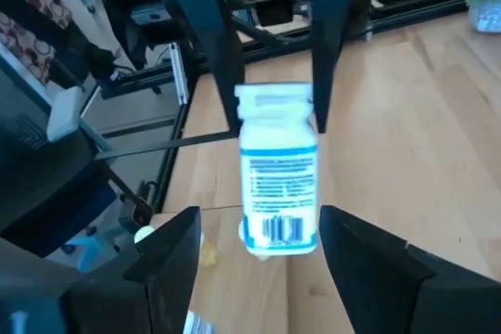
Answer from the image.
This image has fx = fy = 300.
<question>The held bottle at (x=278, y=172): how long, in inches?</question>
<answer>I'd put the held bottle at (x=278, y=172) at 3in.</answer>
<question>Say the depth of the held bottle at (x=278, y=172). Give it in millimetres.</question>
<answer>Maybe 136mm.</answer>
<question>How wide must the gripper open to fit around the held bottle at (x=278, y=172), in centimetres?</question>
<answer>3cm wide.</answer>
